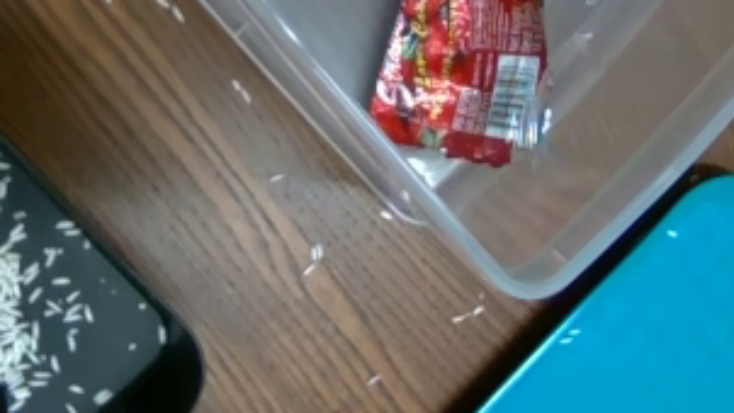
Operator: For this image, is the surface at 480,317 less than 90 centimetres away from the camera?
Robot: yes
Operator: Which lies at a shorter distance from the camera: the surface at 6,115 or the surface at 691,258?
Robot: the surface at 6,115
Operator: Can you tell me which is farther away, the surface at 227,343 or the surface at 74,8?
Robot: the surface at 227,343
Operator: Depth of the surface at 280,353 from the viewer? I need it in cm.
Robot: approximately 33.5 centimetres
